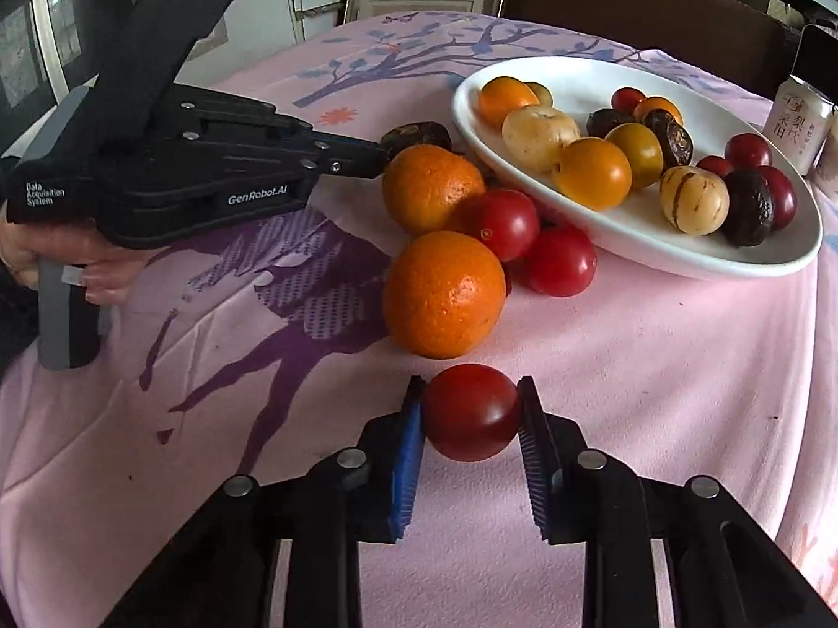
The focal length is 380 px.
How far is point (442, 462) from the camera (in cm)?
11.7
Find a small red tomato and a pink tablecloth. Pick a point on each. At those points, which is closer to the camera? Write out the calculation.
Small red tomato: pixel (472, 412), depth ≈ 10.1 cm
Pink tablecloth: pixel (657, 365), depth ≈ 14.1 cm
Comparison: 10.1 < 14.1
Closer to the camera: small red tomato
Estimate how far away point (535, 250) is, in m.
0.151
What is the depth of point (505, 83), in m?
0.211
